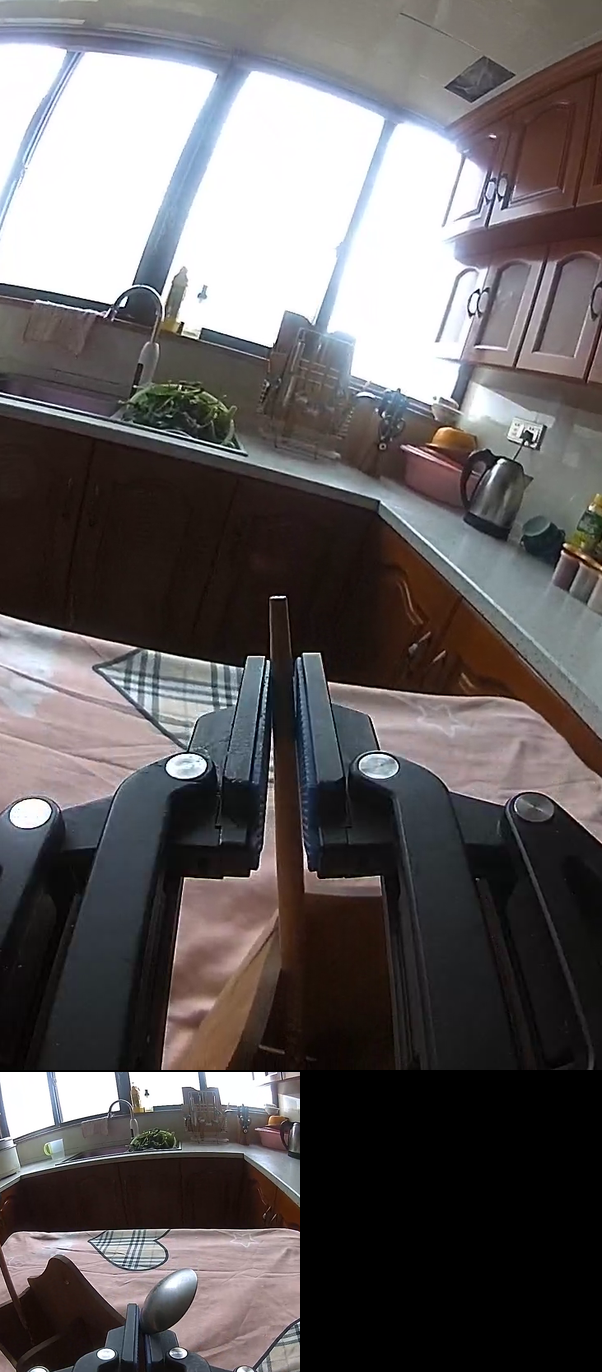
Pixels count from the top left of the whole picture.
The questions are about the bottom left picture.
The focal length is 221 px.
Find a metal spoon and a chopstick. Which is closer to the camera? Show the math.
Metal spoon: at (170, 1300), depth ≈ 9.7 cm
Chopstick: at (8, 1275), depth ≈ 17.6 cm
Comparison: 9.7 < 17.6
Closer: metal spoon
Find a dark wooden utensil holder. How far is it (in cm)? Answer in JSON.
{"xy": [58, 1312], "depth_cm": 16.7}
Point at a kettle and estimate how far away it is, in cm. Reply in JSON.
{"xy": [298, 1139], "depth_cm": 87.6}
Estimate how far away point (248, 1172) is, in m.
0.96
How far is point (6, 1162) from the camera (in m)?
1.34
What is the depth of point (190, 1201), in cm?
124.3
